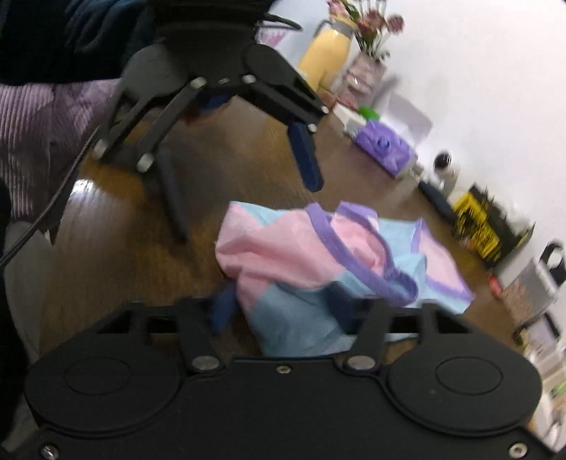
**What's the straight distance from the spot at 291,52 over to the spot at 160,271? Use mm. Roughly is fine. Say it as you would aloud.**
one thousand nine hundred eighty-three millimetres

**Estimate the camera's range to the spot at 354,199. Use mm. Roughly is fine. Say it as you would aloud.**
three hundred sixty-six millimetres

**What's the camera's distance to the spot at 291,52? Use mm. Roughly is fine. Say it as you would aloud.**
one thousand six hundred sixty-six millimetres

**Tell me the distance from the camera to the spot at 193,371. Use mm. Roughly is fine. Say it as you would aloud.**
fifty-two millimetres

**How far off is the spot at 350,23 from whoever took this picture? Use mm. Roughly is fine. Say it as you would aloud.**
six hundred ninety-three millimetres

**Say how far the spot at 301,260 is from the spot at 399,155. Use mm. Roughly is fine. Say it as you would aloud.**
four hundred eighty-five millimetres

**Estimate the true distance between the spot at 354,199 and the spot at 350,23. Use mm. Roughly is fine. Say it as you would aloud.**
seven hundred thirty millimetres

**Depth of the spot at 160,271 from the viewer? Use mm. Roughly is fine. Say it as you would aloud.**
one hundred fifty-eight millimetres

